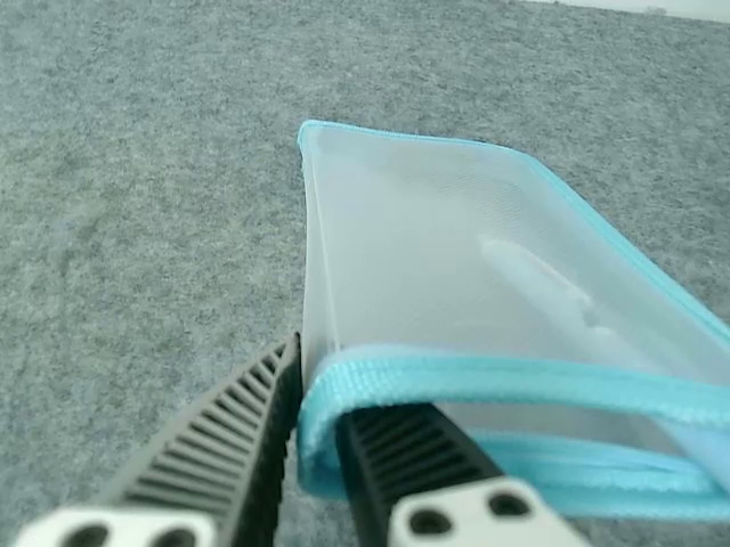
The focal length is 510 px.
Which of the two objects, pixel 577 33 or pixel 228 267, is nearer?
pixel 228 267

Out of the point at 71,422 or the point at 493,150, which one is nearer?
the point at 71,422

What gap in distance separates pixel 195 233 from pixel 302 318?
6.8cm

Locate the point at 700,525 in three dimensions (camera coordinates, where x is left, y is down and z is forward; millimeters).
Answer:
(-122, 90, 186)

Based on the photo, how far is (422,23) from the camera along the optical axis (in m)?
0.34

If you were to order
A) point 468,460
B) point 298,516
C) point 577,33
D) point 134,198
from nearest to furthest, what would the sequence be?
point 468,460, point 298,516, point 134,198, point 577,33

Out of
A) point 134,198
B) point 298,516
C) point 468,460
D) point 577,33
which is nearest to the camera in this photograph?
point 468,460

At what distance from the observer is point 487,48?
329 mm

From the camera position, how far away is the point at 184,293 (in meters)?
0.23

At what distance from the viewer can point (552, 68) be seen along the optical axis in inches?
12.70

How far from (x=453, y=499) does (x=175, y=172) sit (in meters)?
0.23

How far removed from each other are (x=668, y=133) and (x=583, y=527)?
230mm

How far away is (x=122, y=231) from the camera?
0.24m

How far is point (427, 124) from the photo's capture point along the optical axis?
29.8 cm

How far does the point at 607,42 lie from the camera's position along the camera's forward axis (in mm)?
337

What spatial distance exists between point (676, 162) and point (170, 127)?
28.0 cm

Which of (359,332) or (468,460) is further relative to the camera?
(359,332)

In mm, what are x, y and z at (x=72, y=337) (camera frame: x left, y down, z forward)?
(122, 25, 214)

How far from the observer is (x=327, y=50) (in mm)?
313

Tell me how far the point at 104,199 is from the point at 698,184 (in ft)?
1.02

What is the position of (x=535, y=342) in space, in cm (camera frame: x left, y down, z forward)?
(-6.8, 2.6, 20.8)

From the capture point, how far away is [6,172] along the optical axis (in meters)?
0.26

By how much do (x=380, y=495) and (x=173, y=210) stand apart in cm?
20.2
